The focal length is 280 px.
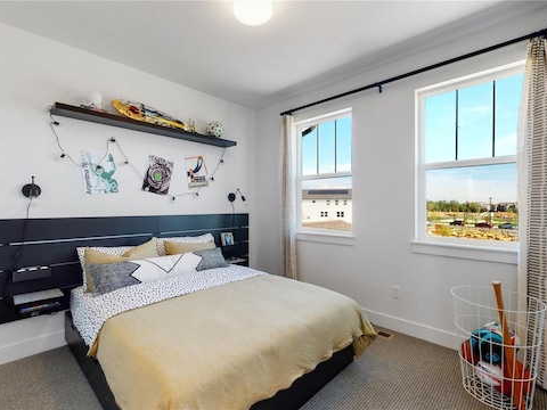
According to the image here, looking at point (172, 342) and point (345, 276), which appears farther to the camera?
point (345, 276)

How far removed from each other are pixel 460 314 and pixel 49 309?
3339 millimetres

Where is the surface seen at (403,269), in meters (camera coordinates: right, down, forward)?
(1.26, 0.62, 2.74)

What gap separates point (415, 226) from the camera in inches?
106

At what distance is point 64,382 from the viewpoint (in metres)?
1.97

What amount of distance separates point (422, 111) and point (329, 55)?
1.03 m

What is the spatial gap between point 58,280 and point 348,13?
3.20 meters

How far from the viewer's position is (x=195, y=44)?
8.24 feet

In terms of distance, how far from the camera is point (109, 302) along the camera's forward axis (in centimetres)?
192

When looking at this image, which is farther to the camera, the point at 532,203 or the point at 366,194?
the point at 366,194

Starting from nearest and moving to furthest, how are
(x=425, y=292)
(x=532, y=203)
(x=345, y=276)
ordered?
(x=532, y=203) → (x=425, y=292) → (x=345, y=276)

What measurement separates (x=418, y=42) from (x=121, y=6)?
7.96 ft

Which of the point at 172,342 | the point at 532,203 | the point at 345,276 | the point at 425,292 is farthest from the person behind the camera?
the point at 345,276

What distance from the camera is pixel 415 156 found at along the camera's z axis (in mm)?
2672

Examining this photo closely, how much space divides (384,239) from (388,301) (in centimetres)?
62

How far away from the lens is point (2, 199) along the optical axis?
220 centimetres

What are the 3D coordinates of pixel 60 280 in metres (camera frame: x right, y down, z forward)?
(-1.84, 0.66, 2.42)

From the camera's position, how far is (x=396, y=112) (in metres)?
2.78

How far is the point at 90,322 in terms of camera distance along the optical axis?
1879 mm

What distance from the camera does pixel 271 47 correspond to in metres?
2.56

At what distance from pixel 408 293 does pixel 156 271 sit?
233 centimetres

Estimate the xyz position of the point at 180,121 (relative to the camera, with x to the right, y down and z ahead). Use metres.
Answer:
(-1.08, -0.97, 3.26)

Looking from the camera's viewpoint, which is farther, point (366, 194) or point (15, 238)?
point (366, 194)
